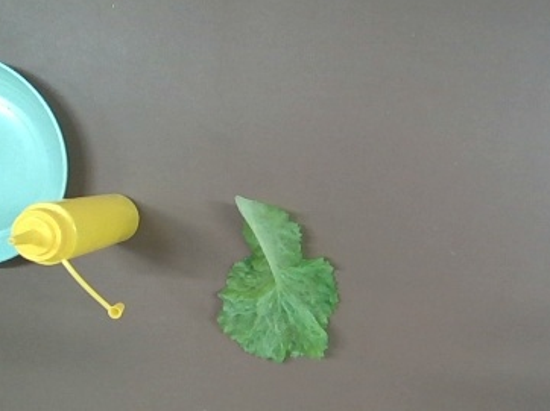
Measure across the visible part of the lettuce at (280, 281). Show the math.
Physical size: about 14.6 cm
Endpoints: (267, 360), (292, 217)
Size in the image = sqrt((292 - 267)^2 + (360 - 217)^2) = 145 px
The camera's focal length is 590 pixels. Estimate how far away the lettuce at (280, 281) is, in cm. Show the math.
Depth = focal length * physical size / size in the image = 590 * 14.6 / 145 = 59.4 cm
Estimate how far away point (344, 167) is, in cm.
55.8
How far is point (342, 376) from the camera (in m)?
0.593
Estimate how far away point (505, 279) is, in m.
0.571
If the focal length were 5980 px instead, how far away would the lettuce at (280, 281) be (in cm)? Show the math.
Depth = focal length * physical size / size in the image = 5980 * 14.6 / 145 = 602.1 cm
